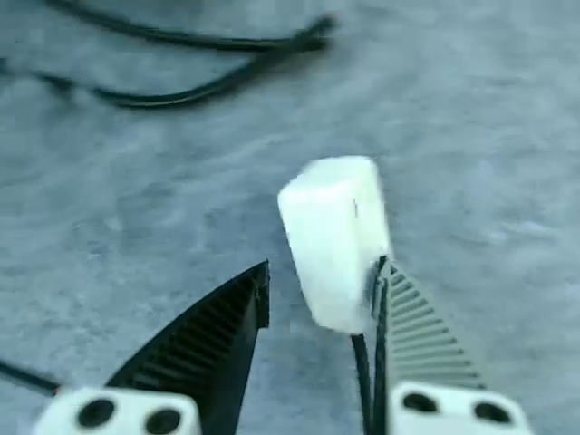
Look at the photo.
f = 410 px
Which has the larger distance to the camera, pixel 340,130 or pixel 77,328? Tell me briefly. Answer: I think pixel 77,328.
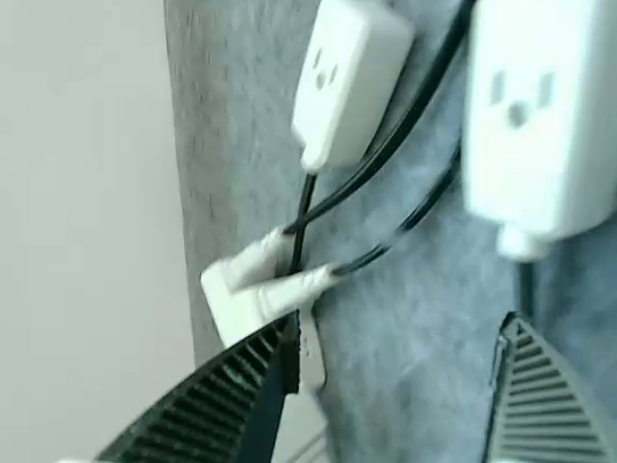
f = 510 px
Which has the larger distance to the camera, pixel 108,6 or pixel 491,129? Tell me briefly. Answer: I think pixel 108,6.
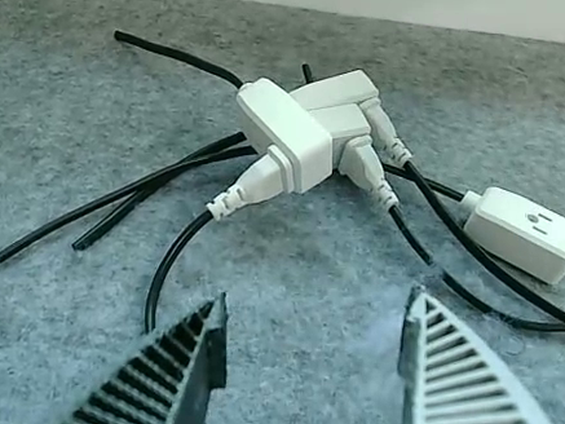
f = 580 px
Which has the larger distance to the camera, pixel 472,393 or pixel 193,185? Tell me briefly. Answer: I think pixel 193,185.
